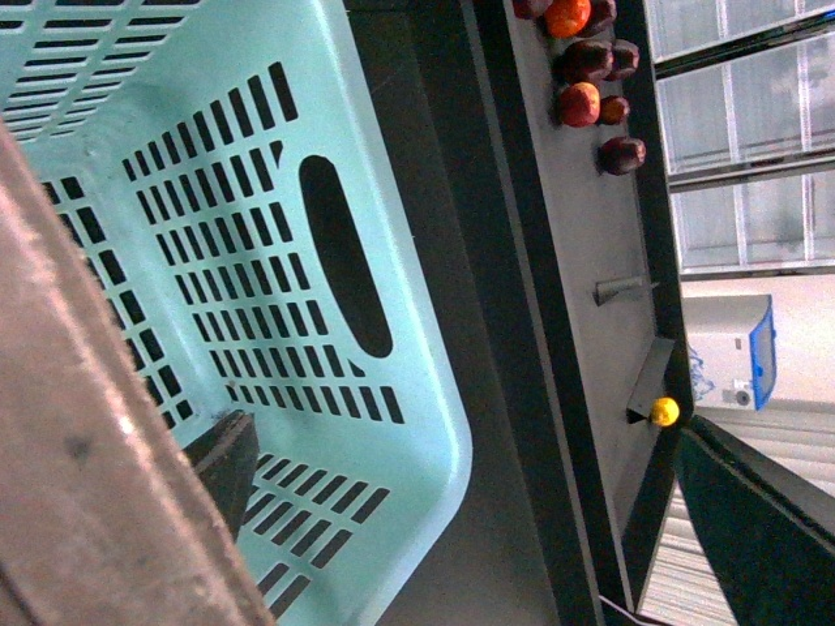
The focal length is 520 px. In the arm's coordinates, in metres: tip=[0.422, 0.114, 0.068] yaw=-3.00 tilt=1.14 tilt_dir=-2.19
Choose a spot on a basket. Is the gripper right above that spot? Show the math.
Basket: at (201, 140)
Spot straight below the gripper: left of the image
Error right in the image ≈ 0.057 m
Error up in the image ≈ 0.144 m
Image right, in the arm's axes = (cos(yaw), sin(yaw)) = (cos(-3.00), sin(-3.00)) = (-0.990, -0.141)
Image up, in the arm's axes = (-sin(yaw), cos(yaw)) = (0.141, -0.990)
Move = error right × image right + error up × image up = 0.057 × (-0.990, -0.141) + 0.144 × (0.141, -0.990) = (-0.036, -0.151) m
Goal = tip + move = (0.422, 0.114) + (-0.036, -0.151) = (0.386, -0.037) m
Length of the move = √((-0.036)² + (-0.151)²) = 0.155 m
Lined up (within 0.02 m)? 0.155 ≥ 0.02, so no
